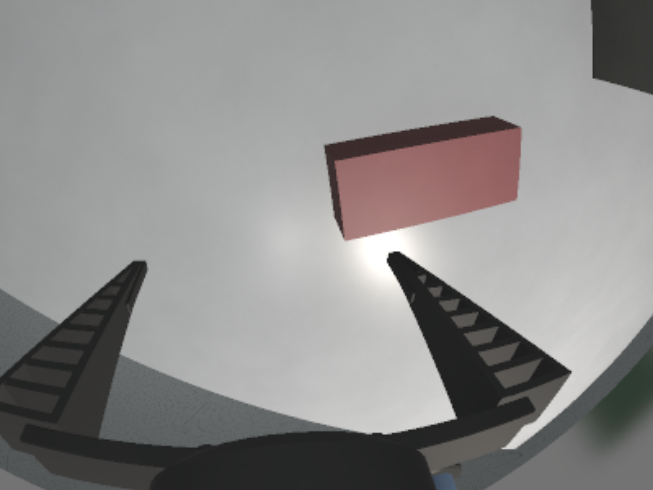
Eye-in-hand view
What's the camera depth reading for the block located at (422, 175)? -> Approx. 0.157 metres
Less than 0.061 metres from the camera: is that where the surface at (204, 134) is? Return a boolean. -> False
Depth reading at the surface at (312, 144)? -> Approx. 0.166 metres
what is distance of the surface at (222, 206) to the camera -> Approx. 0.173 metres
